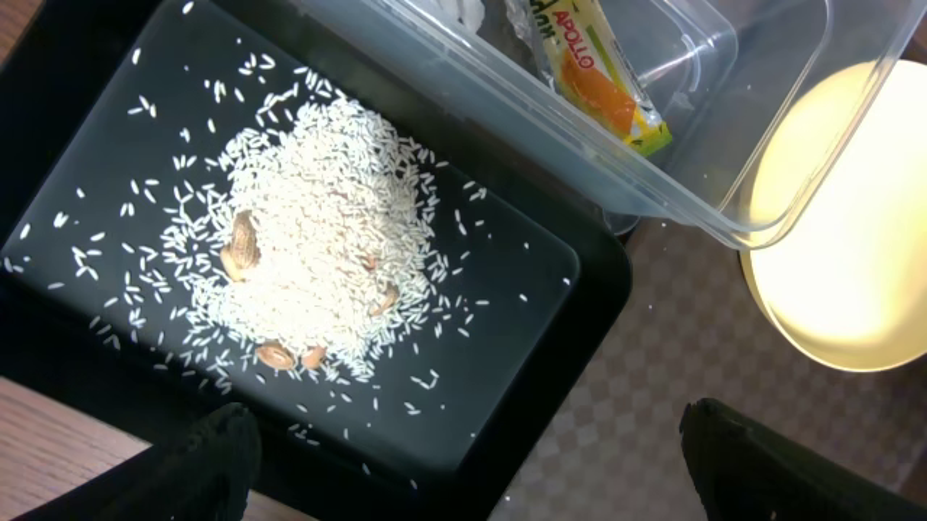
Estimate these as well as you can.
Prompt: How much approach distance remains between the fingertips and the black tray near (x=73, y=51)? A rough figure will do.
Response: 15 cm

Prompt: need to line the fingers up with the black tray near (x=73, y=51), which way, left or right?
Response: left

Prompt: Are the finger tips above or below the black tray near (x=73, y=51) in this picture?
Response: below

